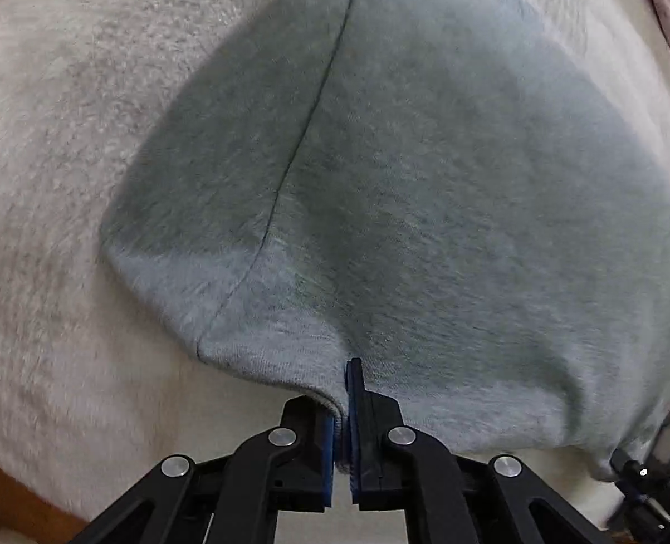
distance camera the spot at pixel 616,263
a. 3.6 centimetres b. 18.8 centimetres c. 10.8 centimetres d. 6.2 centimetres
b
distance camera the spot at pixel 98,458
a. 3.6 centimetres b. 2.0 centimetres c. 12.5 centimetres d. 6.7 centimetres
c
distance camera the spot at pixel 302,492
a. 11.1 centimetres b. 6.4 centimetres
b
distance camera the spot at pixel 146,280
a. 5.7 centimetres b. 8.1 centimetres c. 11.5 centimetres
c
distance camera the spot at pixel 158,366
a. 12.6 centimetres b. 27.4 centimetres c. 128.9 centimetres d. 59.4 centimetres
a
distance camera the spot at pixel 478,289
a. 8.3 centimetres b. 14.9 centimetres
b
